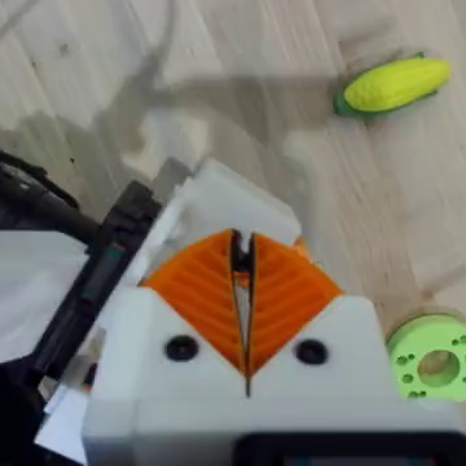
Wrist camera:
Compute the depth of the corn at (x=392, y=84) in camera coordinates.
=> About 35.2 centimetres.
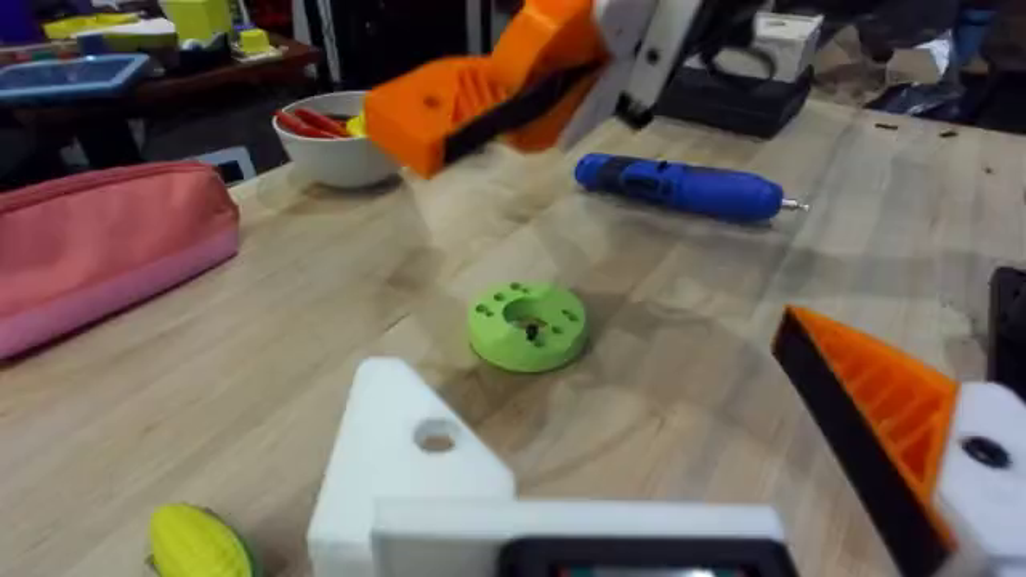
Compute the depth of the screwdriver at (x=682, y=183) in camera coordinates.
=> About 57.3 centimetres.
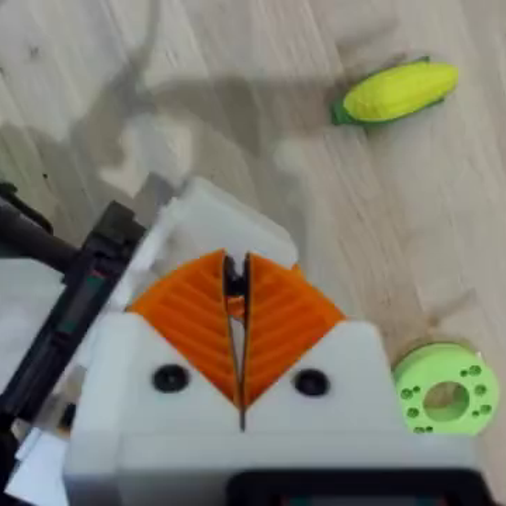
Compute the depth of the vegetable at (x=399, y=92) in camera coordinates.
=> About 35.0 centimetres.
